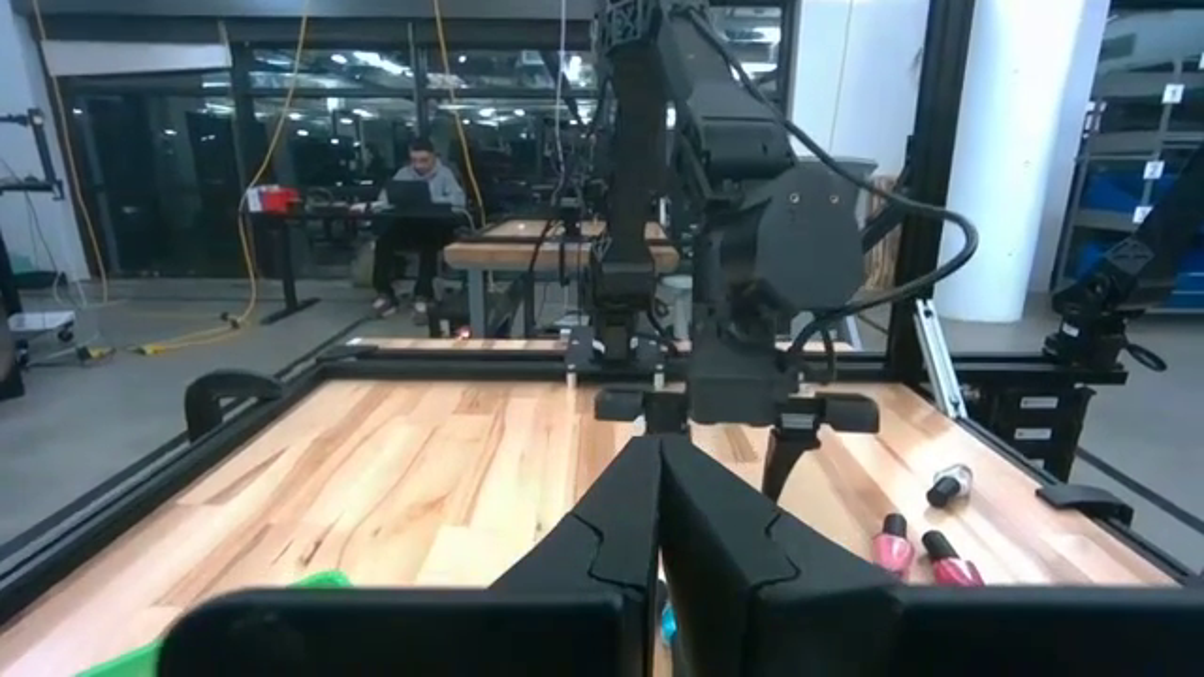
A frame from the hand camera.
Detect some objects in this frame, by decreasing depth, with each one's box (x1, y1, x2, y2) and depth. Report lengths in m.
- blue object: [1080, 171, 1178, 213], 3.920 m
- metal shelving rack: [1052, 55, 1204, 314], 3.783 m
- black desk: [250, 207, 463, 325], 3.627 m
- red box: [260, 186, 299, 214], 3.557 m
- laptop: [386, 181, 433, 211], 3.539 m
- black drawer unit: [967, 386, 1095, 481], 0.814 m
- wooden workbench: [0, 382, 1172, 675], 0.514 m
- clear bottle with black cap: [926, 464, 973, 508], 0.491 m

